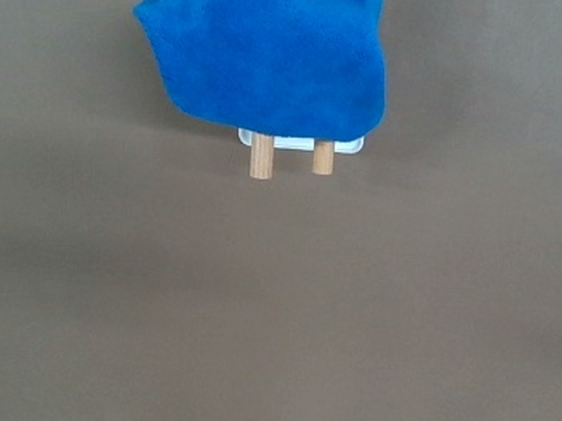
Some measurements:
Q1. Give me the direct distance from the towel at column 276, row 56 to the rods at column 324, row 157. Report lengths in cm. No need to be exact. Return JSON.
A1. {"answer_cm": 10}

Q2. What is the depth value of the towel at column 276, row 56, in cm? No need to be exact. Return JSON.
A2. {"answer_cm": 36}

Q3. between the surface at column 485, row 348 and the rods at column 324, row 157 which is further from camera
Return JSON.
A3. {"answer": "surface at column 485, row 348"}

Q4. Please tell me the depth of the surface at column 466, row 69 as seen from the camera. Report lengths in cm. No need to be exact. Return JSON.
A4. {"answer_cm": 51}

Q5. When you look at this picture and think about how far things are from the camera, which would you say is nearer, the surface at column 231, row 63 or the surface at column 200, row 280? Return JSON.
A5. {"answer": "surface at column 231, row 63"}

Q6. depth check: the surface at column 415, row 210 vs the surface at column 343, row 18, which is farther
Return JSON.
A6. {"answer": "surface at column 415, row 210"}

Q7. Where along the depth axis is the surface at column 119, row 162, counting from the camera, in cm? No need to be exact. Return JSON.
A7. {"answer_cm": 55}

